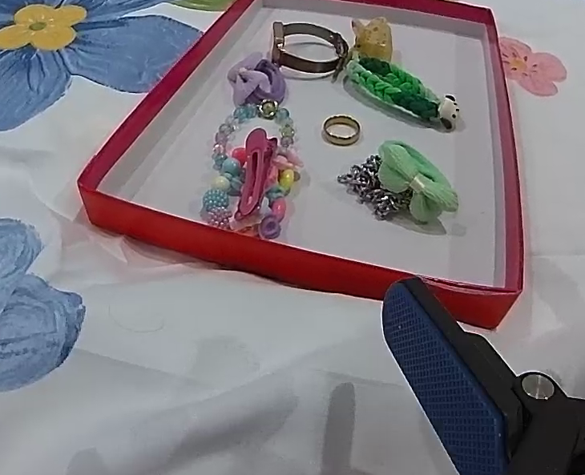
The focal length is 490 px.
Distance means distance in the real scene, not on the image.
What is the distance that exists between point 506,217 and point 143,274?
17.5 centimetres

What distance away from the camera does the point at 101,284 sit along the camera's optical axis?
17.4cm

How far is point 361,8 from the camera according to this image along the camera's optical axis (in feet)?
1.284

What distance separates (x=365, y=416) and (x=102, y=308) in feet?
0.305

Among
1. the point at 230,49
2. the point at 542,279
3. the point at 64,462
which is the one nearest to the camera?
the point at 64,462

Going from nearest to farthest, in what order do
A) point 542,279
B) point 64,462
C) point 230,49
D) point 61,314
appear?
point 64,462 < point 61,314 < point 542,279 < point 230,49

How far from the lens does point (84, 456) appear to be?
127mm

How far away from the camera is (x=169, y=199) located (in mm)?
251

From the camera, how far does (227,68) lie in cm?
33.0

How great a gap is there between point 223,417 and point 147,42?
0.293 m

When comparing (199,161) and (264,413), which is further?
(199,161)

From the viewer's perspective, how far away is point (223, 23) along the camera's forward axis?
1.129 feet

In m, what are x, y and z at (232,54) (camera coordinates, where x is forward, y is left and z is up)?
(0.343, 0.041, 0.134)

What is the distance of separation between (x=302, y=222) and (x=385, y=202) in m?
0.045

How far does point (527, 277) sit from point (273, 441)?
15.4cm

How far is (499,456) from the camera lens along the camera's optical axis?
7.3 centimetres

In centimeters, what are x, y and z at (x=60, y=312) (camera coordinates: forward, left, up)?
(15.4, 7.7, -2.8)

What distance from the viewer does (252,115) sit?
29.9 centimetres

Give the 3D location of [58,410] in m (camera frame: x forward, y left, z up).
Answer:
(0.135, 0.068, -0.057)

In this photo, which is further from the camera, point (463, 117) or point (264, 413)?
point (463, 117)

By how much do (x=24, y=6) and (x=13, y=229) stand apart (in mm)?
286

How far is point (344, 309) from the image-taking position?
7.19 inches

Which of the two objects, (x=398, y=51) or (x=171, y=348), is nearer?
(x=171, y=348)
